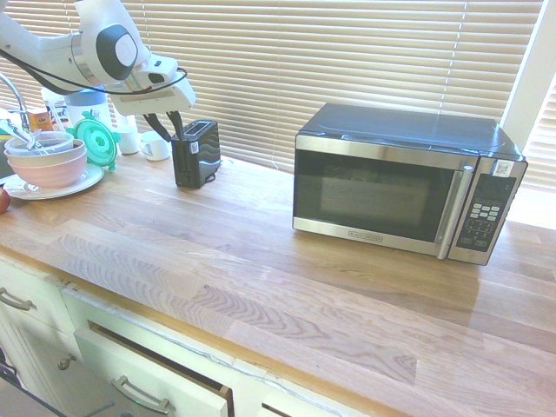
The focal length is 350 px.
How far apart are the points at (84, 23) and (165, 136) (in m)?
0.315
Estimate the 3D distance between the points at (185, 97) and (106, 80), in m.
0.172
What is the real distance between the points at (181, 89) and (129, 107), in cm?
15.2
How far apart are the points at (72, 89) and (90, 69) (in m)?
0.084
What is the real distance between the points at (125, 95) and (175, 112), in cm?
11.2
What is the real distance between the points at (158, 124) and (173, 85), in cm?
14.2
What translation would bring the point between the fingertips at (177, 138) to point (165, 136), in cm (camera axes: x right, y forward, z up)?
-2.7, -1.4, 0.2
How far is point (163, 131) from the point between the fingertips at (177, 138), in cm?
4.0
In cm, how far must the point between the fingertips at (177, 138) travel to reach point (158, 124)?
6.1
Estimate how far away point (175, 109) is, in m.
0.808
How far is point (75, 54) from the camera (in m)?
0.587
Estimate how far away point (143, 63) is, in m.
0.705
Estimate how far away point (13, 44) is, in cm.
54.0
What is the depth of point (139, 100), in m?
0.785
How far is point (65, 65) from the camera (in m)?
0.599
